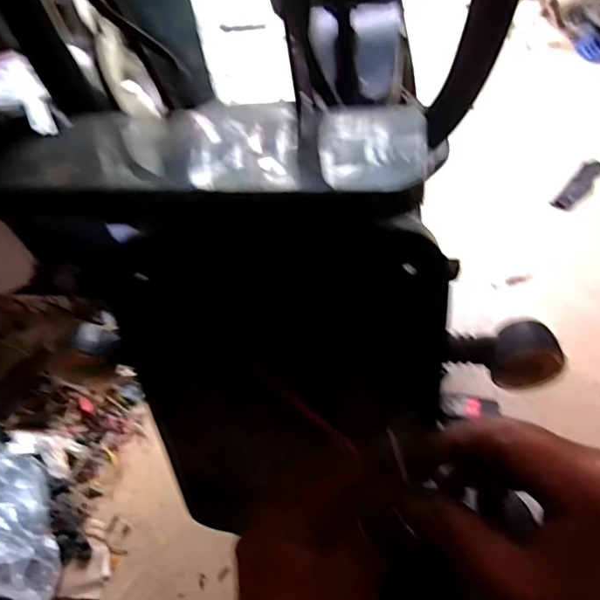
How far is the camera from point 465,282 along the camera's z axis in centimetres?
128.7

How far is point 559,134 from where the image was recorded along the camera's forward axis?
5.698 feet

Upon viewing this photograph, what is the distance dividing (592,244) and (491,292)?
11.05 inches

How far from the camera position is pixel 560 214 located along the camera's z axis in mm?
1358

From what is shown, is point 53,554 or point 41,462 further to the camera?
point 41,462

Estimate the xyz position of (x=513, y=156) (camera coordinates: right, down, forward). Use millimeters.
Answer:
(687, -448, 1714)

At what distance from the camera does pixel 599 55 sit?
187.5 cm

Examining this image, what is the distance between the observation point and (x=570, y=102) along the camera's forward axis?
1.803m

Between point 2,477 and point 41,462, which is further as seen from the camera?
point 41,462

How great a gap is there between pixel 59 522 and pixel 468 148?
5.204 ft

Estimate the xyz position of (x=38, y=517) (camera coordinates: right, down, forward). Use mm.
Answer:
(-437, 369, 856)

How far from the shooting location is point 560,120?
177.3cm

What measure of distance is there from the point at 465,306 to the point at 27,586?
40.76 inches

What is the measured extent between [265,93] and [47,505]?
101.1cm

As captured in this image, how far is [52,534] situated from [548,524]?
88.6 centimetres

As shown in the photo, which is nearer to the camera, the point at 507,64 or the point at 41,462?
the point at 41,462

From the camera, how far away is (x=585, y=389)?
101.9cm

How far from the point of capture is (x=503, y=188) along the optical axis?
1.536m

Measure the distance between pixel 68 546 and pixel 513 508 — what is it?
0.893 m

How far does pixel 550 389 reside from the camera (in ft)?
3.363

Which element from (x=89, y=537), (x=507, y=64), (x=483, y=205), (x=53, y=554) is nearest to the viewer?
(x=53, y=554)

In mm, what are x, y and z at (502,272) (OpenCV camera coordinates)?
(497, -61, 1274)

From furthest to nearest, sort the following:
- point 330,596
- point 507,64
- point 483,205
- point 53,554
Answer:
point 507,64 > point 483,205 > point 53,554 > point 330,596
